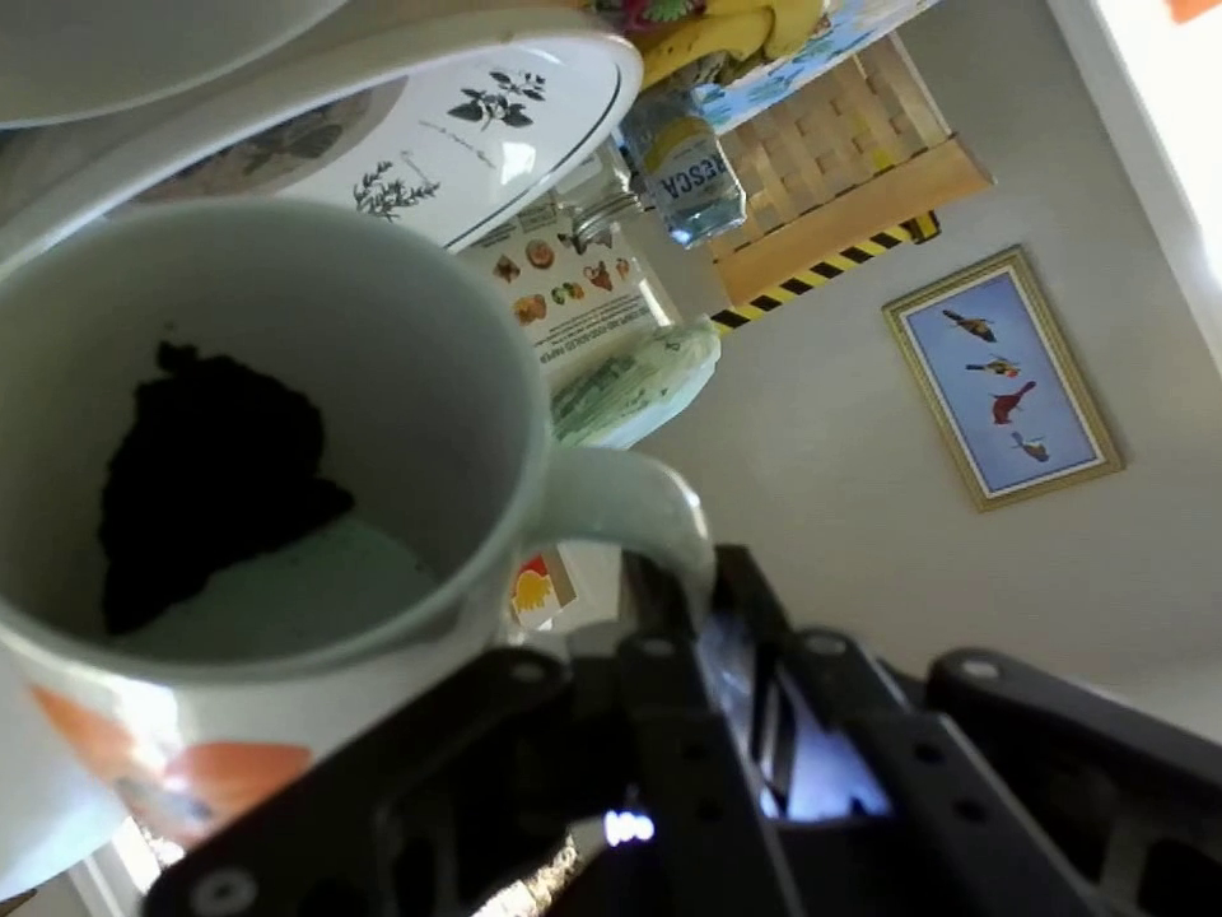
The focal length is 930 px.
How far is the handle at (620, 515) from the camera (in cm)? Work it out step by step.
Physical size ≈ 3.0 cm
Opposite edges: (547, 481), (714, 559)
Size in pixels = √((714 - 547)² + (559 - 481)²) = 184 px
Distance = focal length · physical size / size in pixels = 930 · 3.0 / 184 = 15.2 cm
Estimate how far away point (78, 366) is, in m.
0.162
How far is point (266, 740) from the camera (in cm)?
12.9
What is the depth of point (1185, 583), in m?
1.877
